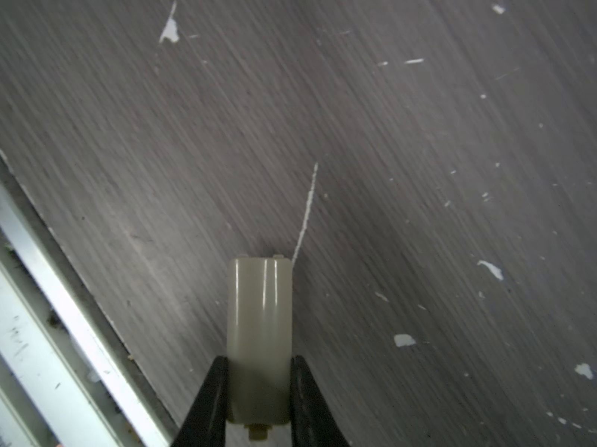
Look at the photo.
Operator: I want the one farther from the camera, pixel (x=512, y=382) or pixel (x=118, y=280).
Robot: Pixel (x=512, y=382).
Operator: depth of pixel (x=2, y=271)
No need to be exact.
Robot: ~10 cm.
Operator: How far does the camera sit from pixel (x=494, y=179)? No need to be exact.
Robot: ~16 cm.
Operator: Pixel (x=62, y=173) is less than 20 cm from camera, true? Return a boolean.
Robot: True
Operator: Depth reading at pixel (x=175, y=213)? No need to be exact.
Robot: ~12 cm.
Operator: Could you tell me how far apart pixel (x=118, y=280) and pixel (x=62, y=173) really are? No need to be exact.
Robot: ~6 cm.
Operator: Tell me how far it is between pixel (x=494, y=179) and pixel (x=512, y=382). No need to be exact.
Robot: ~10 cm.
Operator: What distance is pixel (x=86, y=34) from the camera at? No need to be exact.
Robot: ~11 cm.
